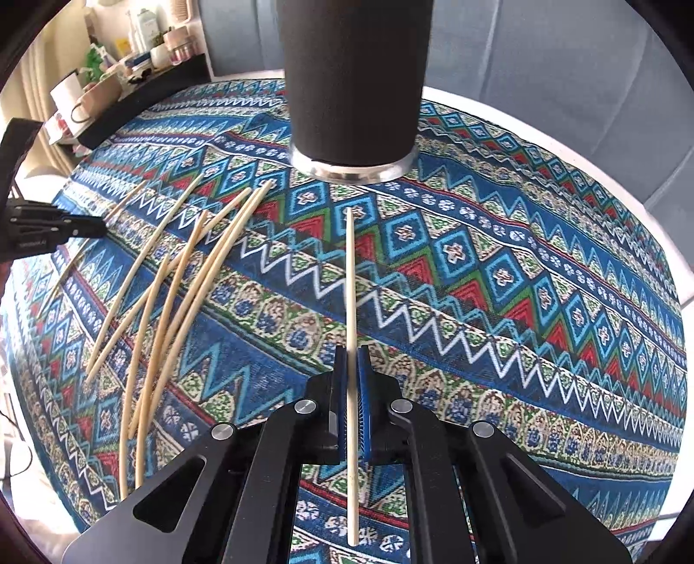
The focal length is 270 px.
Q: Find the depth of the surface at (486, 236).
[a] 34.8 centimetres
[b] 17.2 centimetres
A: [b] 17.2 centimetres
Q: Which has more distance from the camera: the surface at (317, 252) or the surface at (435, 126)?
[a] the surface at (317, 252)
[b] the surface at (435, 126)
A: [b] the surface at (435, 126)
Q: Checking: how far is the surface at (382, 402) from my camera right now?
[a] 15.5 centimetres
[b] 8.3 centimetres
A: [b] 8.3 centimetres
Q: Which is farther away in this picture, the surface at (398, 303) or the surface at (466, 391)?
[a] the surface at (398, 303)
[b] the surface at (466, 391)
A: [a] the surface at (398, 303)
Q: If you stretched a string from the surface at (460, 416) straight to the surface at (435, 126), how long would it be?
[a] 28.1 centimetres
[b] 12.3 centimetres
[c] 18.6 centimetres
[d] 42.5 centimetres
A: [a] 28.1 centimetres
